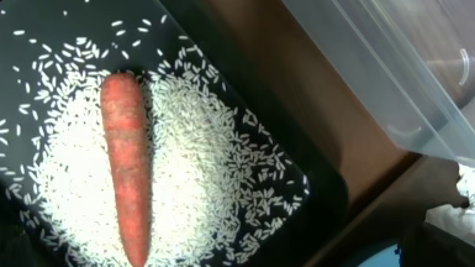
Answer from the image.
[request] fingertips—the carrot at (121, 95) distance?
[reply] 6.8 in
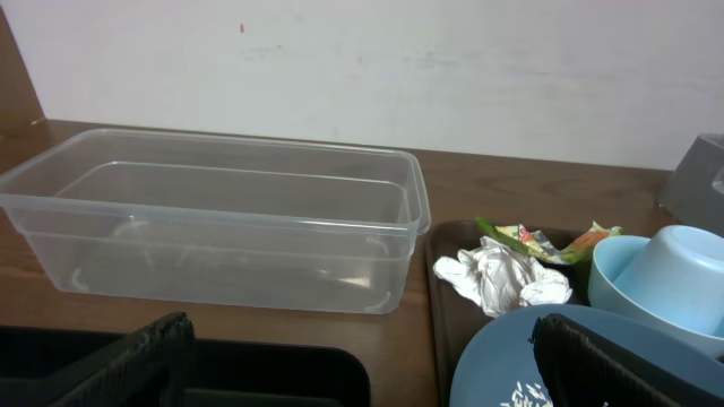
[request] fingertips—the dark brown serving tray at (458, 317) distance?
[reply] 9.4 in
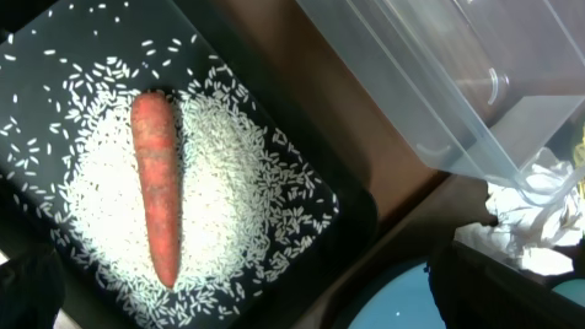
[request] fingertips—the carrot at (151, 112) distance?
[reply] 6.8 in
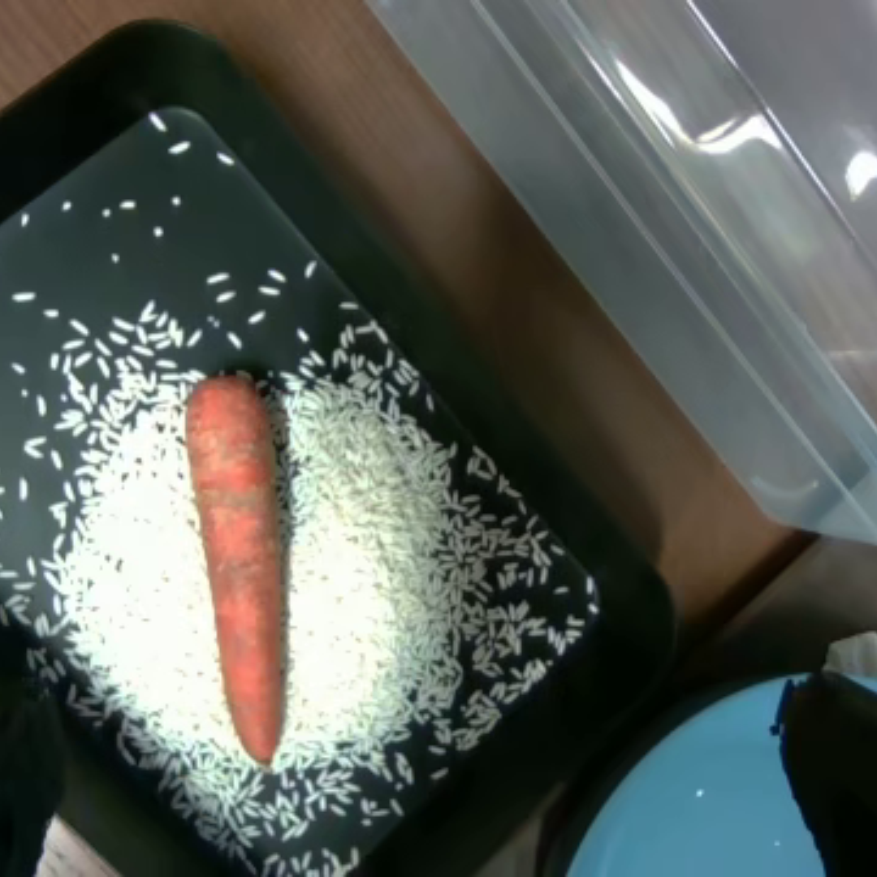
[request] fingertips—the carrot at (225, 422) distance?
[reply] 6.8 in
